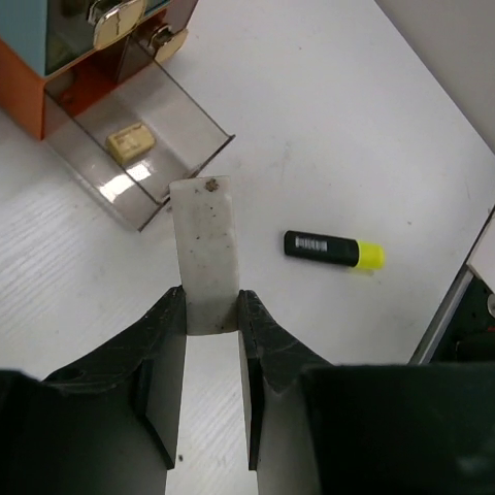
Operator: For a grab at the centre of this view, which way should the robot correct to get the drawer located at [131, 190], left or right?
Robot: left
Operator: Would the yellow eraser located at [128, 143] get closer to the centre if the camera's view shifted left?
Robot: yes
